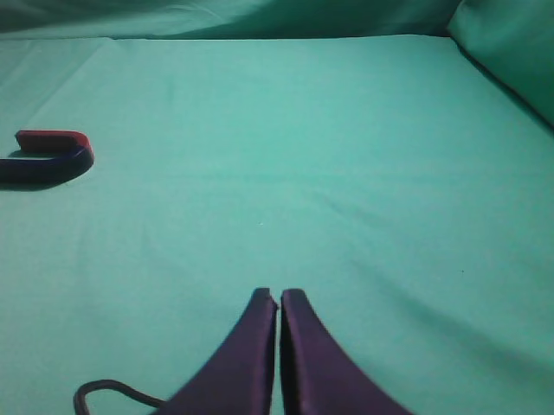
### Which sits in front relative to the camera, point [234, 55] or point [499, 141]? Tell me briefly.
Pretty sure it's point [499, 141].

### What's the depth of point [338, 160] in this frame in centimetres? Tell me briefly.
The depth is 37.0 cm.

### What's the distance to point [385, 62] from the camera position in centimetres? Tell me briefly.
That's 50.8 cm.

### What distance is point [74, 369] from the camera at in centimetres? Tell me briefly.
Somewhere near 23.2 cm.

